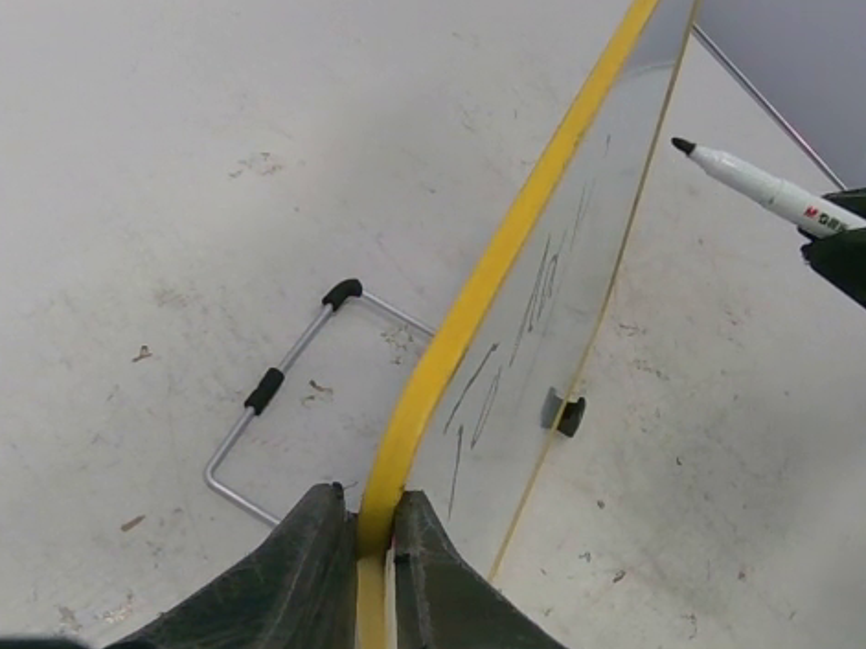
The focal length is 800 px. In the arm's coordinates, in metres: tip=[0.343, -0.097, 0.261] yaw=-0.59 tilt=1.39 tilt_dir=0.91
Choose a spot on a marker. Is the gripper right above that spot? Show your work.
Marker: pixel (822, 219)
Where the gripper would land: (371, 504)
Gap right in the image ≈ 0.141 m
Gap up in the image ≈ 0.111 m
Image right, in the arm's axes = (cos(yaw), sin(yaw)) = (cos(-0.59), sin(-0.59)) = (0.831, -0.556)
Image up, in the arm's axes = (-sin(yaw), cos(yaw)) = (0.556, 0.831)
Move = gap right × image right + gap up × image up = 0.141 × (0.831, -0.556) + 0.111 × (0.556, 0.831) = (0.179, 0.014) m
Target = tip + move = (0.343, -0.097) + (0.179, 0.014) = (0.522, -0.083) m
Length of the move = √(0.179² + 0.014²) = 0.180 m
Lined up (within 0.02 m)? 0.180 ≥ 0.02, so no
